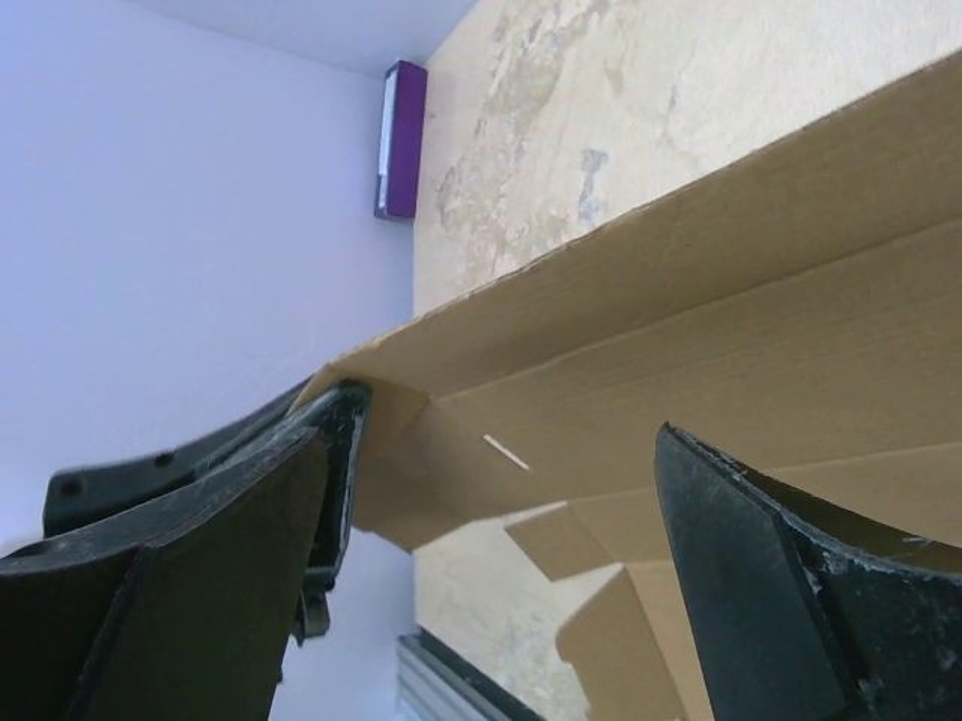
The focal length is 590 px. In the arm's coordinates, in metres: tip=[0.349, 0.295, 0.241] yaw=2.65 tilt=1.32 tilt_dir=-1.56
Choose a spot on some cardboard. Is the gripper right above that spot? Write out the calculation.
Cardboard: pixel (770, 311)
Going straight down, the gripper lands at: (749, 443)
Offset right in the image ≈ 0.034 m
Offset up in the image ≈ 0.033 m
Image right, in the arm's axes = (cos(yaw), sin(yaw)) = (cos(2.65), sin(2.65)) = (-0.882, 0.472)
Image up, in the arm's axes = (-sin(yaw), cos(yaw)) = (-0.472, -0.882)
Move = offset right × image right + offset up × image up = 0.034 × (-0.882, 0.472) + 0.033 × (-0.472, -0.882) = (-0.046, -0.013) m
New position = tip + move = (0.349, 0.295) + (-0.046, -0.013) = (0.303, 0.282) m
Length of the move = √((-0.046)² + (-0.013)²) = 0.048 m
Lined up (within 0.02 m)? 0.048 ≥ 0.02, so no
